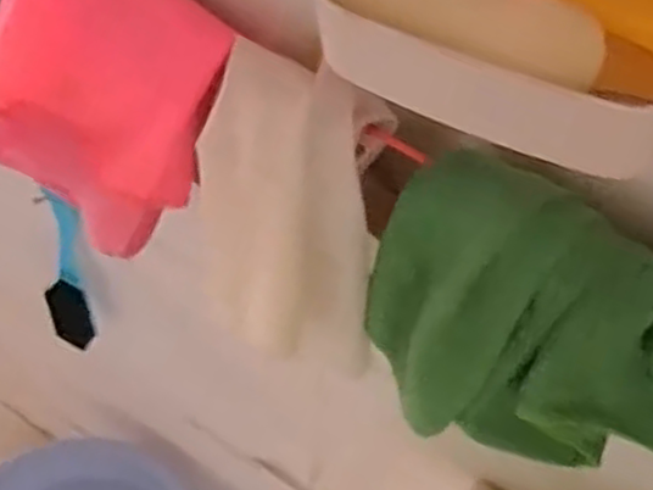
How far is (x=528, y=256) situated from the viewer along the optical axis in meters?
0.357

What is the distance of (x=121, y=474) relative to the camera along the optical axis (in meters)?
1.110

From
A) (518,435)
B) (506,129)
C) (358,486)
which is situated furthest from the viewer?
(358,486)

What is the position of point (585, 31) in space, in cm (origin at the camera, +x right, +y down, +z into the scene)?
(7.4, -6.1, 25.1)

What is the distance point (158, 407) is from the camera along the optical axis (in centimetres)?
111.9

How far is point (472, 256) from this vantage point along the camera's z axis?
0.361 m

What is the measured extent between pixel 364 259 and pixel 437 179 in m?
0.058

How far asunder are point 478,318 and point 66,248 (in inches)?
19.71

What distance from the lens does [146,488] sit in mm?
1124

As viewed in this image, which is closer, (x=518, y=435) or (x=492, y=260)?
(x=492, y=260)

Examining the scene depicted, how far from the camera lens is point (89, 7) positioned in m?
0.436

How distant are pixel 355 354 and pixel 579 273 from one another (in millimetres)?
132

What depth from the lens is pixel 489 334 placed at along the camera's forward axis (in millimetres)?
377

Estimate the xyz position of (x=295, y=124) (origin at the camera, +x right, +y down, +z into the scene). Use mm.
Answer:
(-13, -52, 378)

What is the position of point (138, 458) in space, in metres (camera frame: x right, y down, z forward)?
(-0.239, 0.270, 1.126)

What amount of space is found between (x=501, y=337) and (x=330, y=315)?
8.7 centimetres

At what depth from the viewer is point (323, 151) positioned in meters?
0.380

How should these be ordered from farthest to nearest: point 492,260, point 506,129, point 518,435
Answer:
point 518,435 → point 492,260 → point 506,129

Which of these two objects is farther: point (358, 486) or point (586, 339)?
point (358, 486)

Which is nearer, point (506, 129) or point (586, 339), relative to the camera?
point (506, 129)

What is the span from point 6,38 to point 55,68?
27 millimetres

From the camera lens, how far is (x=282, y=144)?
1.251ft

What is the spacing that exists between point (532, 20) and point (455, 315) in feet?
0.504
